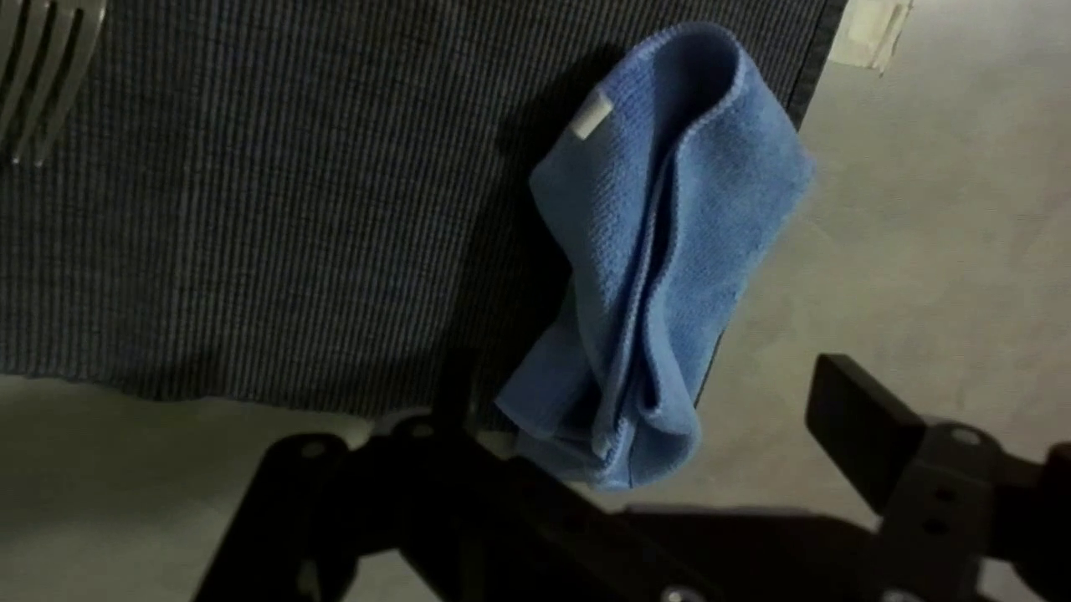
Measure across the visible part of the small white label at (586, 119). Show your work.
Actual size ≈ 1.5 cm
Opposite edges: (574, 133), (608, 98)
Apparent size = √((608 − 574)² + (133 − 98)²) = 49 px
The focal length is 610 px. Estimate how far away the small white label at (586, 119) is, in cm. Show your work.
Distance = focal length × actual size / apparent size = 610 × 1.5 / 49 = 18.7 cm
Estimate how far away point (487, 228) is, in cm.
22.7
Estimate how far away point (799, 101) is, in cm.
23.9
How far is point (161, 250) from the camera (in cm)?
20.6
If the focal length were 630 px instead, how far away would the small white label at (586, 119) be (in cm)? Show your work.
Distance = focal length × actual size / apparent size = 630 × 1.5 / 49 = 19.3 cm
